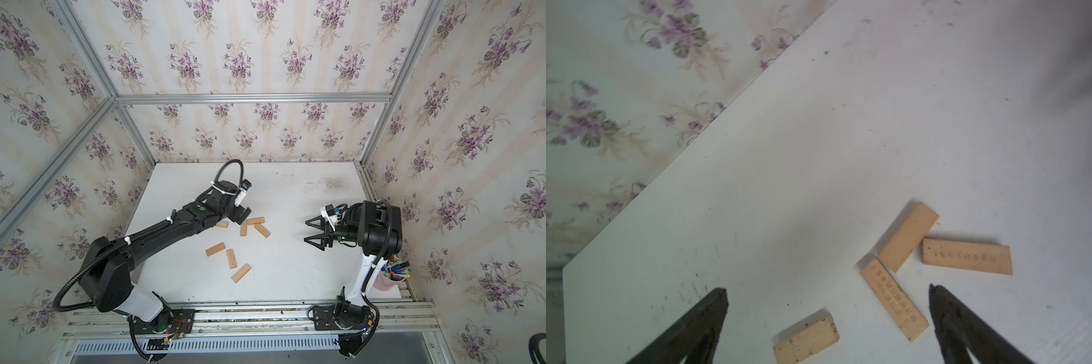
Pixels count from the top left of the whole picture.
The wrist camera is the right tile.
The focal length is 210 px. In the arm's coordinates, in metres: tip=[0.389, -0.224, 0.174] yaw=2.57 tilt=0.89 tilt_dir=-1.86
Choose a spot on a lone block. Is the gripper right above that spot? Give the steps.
Lone block: at (805, 337)
Going straight down, the gripper lands at: (873, 279)
Gap right in the picture ≈ -0.080 m
Gap up in the picture ≈ -0.055 m
Picture right, in the arm's axes = (cos(yaw), sin(yaw)) = (cos(2.57), sin(2.57)) = (-0.841, 0.541)
Picture up, in the arm's axes = (-sin(yaw), cos(yaw)) = (-0.541, -0.841)
Move = gap right × picture right + gap up × picture up = -0.080 × (-0.841, 0.541) + (-0.055) × (-0.541, -0.841) = (0.097, 0.003) m
New position = tip + move = (0.389, -0.224) + (0.097, 0.003) = (0.486, -0.221) m
Length of the move = √(0.097² + 0.003²) = 0.097 m
Lined up (within 0.02 m)? 0.097 ≥ 0.02, so no
